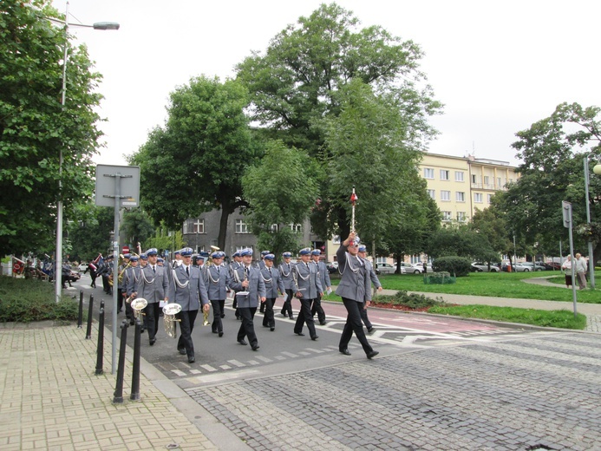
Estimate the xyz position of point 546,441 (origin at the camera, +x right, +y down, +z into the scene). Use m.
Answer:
(2.22, 1.94, 4.39)

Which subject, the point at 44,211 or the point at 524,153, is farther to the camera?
the point at 524,153

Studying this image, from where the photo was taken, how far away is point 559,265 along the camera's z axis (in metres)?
70.1

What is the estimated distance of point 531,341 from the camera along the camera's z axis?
976 cm

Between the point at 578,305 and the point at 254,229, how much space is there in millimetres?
14353

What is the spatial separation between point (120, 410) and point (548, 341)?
323 inches

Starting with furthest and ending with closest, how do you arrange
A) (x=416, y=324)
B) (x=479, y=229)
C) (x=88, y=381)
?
(x=479, y=229)
(x=416, y=324)
(x=88, y=381)

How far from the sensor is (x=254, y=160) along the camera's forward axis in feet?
109

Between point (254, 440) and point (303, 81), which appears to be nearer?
point (254, 440)

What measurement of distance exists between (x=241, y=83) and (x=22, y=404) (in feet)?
104

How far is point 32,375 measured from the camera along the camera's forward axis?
275 inches

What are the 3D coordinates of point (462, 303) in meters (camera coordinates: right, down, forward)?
(5.39, 2.61, 16.22)

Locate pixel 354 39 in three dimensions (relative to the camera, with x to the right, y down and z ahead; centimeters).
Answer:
(387, -1340, 3516)

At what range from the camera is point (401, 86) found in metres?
36.5

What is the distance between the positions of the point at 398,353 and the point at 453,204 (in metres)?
70.2

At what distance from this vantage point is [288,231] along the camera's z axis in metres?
23.4

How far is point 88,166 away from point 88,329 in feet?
20.5

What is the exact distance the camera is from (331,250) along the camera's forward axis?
67250 millimetres

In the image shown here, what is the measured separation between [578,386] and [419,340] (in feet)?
12.8

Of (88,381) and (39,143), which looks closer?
(88,381)

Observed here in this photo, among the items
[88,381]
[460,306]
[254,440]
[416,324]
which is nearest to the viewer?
[254,440]

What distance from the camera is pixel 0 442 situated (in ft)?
14.4

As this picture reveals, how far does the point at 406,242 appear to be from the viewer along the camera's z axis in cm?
4884
